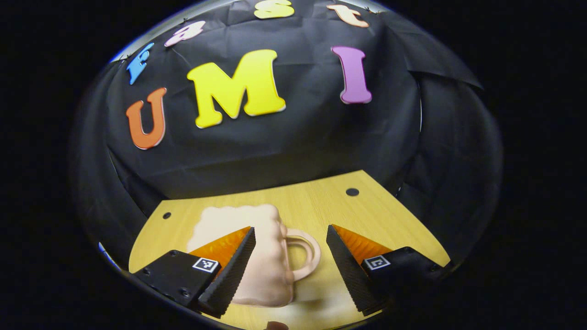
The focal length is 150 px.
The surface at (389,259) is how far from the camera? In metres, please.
The surface at (389,259) sits about 0.060 m away.
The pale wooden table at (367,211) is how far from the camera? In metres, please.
The pale wooden table at (367,211) sits about 0.424 m away.
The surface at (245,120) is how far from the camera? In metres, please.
The surface at (245,120) sits about 0.471 m away.
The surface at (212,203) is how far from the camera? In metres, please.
The surface at (212,203) sits about 0.548 m away.
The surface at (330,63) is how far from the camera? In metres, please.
The surface at (330,63) sits about 0.404 m away.
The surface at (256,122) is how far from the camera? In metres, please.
The surface at (256,122) sits about 0.481 m away.
